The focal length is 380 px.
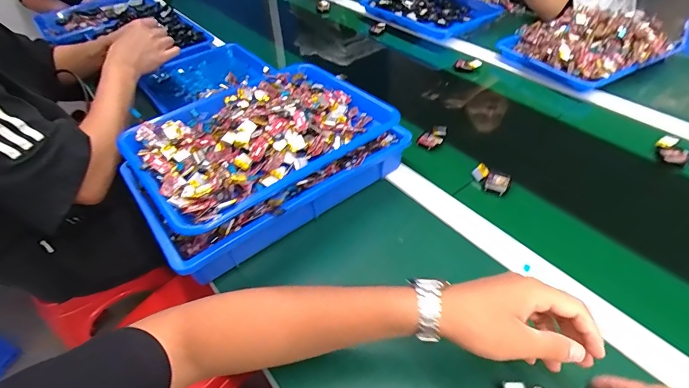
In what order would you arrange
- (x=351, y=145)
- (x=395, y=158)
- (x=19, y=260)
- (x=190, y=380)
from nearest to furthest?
(x=190, y=380) < (x=351, y=145) < (x=395, y=158) < (x=19, y=260)

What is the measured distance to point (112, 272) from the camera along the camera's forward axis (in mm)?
790

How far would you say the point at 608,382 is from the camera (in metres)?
0.346

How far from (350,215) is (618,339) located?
0.388 metres

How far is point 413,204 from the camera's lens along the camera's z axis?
529 millimetres

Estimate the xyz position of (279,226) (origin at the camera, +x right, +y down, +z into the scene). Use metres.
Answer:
(-0.083, 0.042, 0.487)

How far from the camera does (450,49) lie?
3.006 feet

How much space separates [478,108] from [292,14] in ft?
2.508

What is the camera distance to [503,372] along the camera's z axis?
0.367 m

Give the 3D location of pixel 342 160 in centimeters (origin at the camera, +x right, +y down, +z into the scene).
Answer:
(-0.3, -4.7, 52.1)

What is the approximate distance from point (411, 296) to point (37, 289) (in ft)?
2.564

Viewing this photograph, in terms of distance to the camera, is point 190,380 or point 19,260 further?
point 19,260

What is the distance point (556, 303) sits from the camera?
0.301 meters

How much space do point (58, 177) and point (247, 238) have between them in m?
0.344

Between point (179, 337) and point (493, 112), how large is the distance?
1252 millimetres

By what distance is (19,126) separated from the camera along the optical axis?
0.526m

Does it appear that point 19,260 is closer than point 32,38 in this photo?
Yes

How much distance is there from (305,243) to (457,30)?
69.0 cm

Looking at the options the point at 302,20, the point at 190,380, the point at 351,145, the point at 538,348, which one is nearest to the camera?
the point at 538,348

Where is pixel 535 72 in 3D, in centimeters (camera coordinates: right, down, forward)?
(38.4, -24.5, 76.0)

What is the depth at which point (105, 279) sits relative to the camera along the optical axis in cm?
79.5

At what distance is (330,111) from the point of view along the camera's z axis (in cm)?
55.5

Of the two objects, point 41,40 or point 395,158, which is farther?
point 41,40
